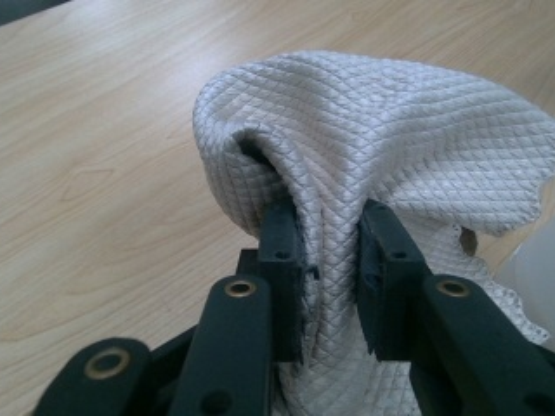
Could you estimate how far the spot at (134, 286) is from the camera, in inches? Estimated at 7.0 inches.
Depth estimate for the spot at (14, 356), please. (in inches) I'd say 6.3 inches.
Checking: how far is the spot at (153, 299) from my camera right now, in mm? The spot at (153, 299) sits about 176 millimeters away.
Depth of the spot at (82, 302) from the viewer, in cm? Close to 17.4 centimeters.
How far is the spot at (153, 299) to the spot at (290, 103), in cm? Just about 11.7 centimeters.
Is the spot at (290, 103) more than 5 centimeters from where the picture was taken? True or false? true
